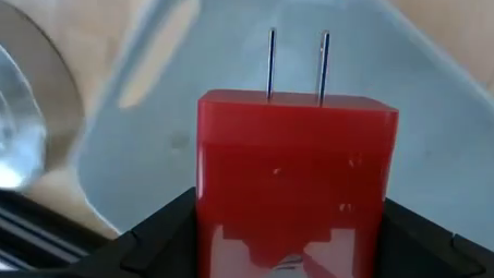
Question: Please report the distance between the fingertips and the red plug adapter near (291,204).
[A] 1.4 centimetres
[B] 2.7 centimetres
[C] 5.3 centimetres
Answer: [B] 2.7 centimetres

